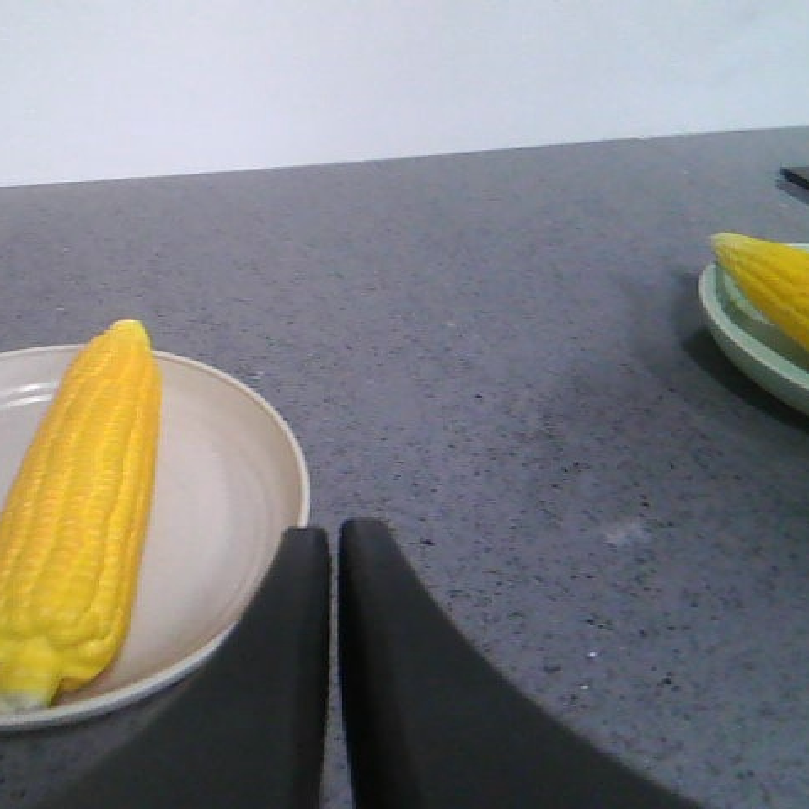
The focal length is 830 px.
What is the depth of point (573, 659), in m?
0.289
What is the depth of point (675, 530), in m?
0.343
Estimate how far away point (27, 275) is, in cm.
49.3
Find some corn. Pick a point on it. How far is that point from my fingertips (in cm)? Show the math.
Where the fingertips would meet: at (334, 578), depth ~ 12.0 cm
Corn: at (78, 498), depth ~ 28.0 cm
Forward = object depth - fingertip depth = 28.0 - 12.0 = 16.0 cm
Right of the fingertips ~ -8.5 cm
Down from the fingertips ~ 1.2 cm
Distance = sqrt(forward**2 + right**2 + down**2) = sqrt(16.0**2 + (-8.5)**2 + 1.2**2) = 18.2 cm
